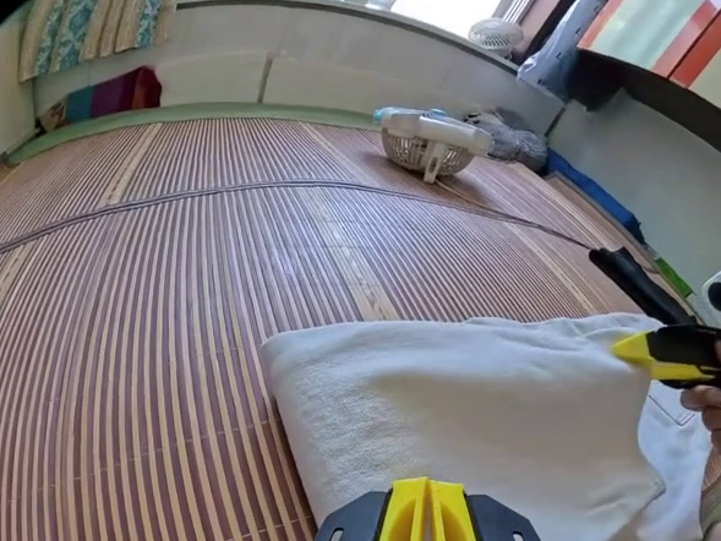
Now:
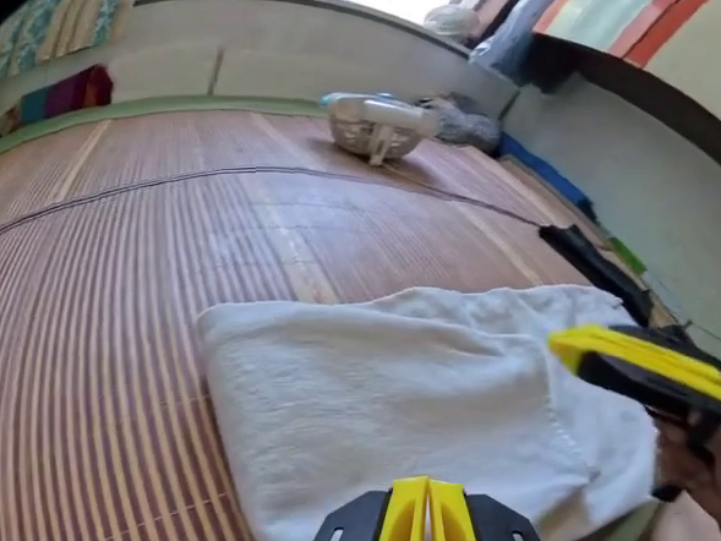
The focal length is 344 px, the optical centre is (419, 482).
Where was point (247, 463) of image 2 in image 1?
[321, 491]
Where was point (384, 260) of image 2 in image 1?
[445, 284]
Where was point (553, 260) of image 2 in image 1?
[605, 284]
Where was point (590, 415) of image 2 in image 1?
[640, 449]
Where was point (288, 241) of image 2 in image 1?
[351, 261]
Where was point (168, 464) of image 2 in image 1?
[239, 486]
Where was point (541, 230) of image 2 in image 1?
[592, 253]
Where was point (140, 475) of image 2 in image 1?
[210, 495]
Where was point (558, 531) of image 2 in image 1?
out of view
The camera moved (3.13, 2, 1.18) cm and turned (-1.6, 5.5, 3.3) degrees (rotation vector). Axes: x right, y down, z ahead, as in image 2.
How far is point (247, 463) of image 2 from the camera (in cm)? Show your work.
Match in image 1: (321, 491)
Lens distortion: too large to triangulate
Depth by eye ~ 22.9 cm
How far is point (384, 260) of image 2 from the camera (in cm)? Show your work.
Match in image 1: (445, 284)
Lens distortion: too large to triangulate
Depth by eye ~ 48.3 cm
